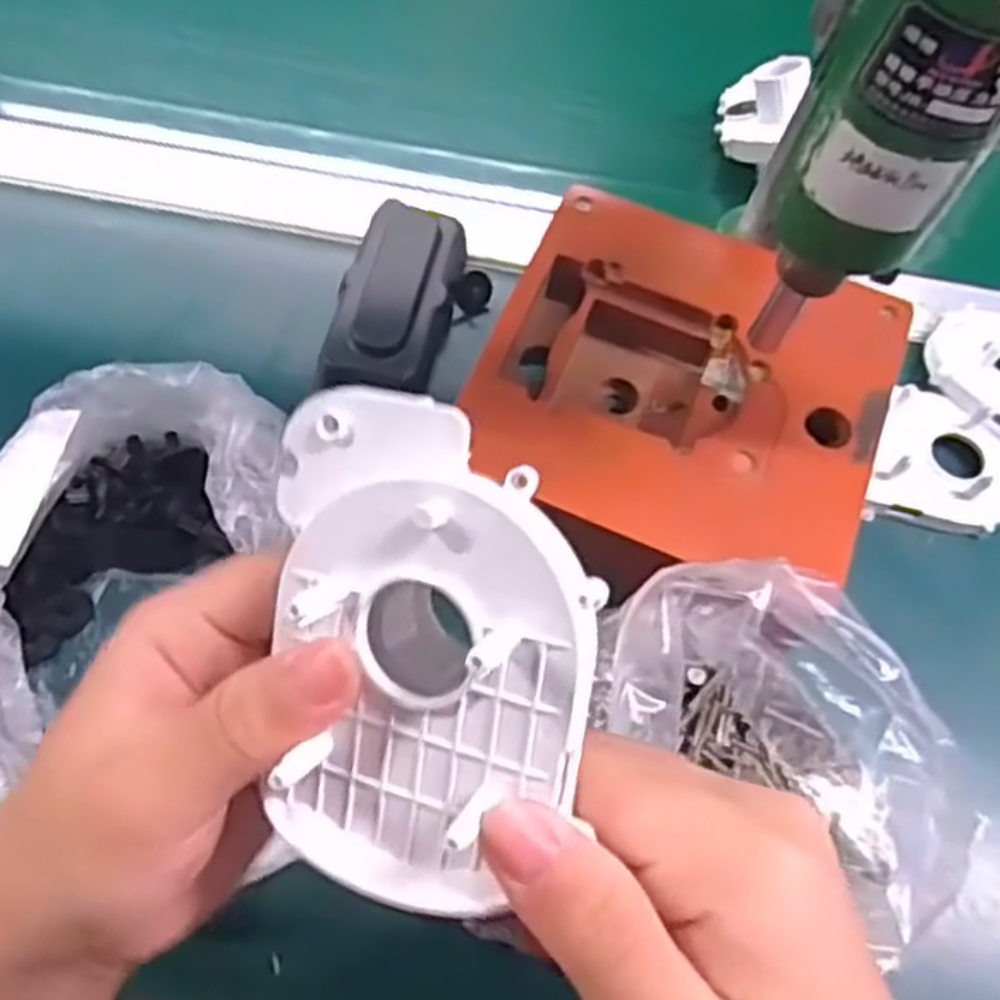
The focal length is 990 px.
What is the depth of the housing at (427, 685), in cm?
20.0
